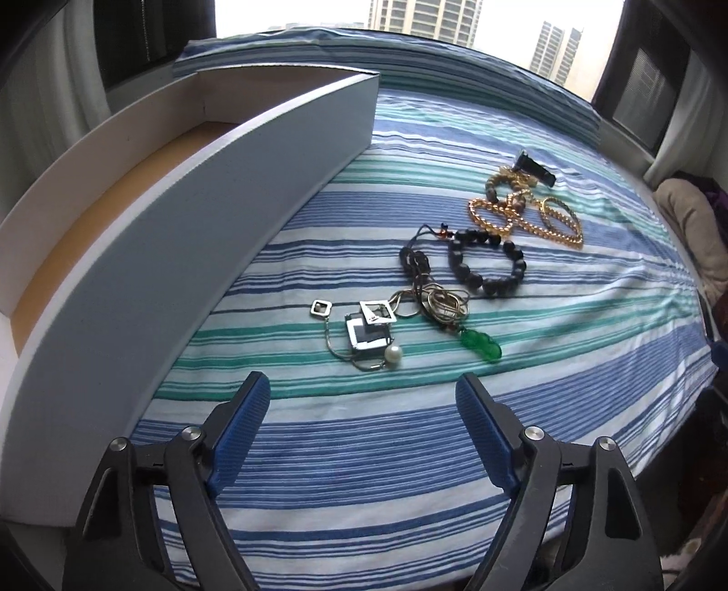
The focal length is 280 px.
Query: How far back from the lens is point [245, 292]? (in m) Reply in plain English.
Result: That's 0.19 m.
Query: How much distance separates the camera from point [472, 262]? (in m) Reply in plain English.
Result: Approximately 0.23 m.
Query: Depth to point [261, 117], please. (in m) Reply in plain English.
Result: Looks like 0.14 m.
